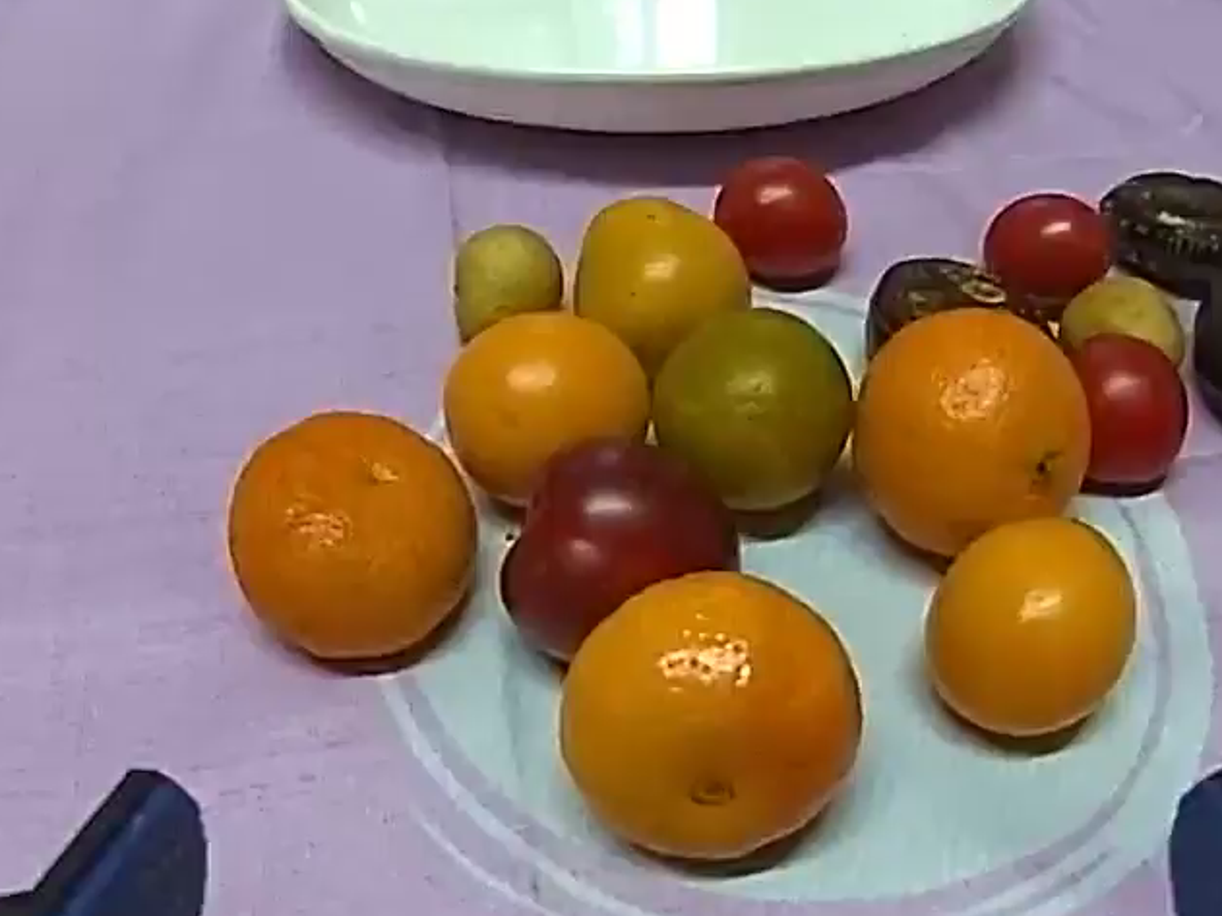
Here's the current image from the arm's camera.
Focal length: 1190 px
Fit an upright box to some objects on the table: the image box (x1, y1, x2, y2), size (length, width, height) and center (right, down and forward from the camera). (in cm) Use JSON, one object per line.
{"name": "orange fruit", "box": [560, 571, 862, 862], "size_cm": [4.1, 3.0, 3.8], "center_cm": [1.5, 4.3, 17.0]}
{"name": "orange fruit", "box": [924, 517, 1137, 738], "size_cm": [3.2, 2.9, 2.8], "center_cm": [6.7, 3.1, 18.6]}
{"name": "orange fruit", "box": [227, 412, 476, 662], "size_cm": [4.1, 3.3, 3.0], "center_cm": [-4.4, 1.7, 20.3]}

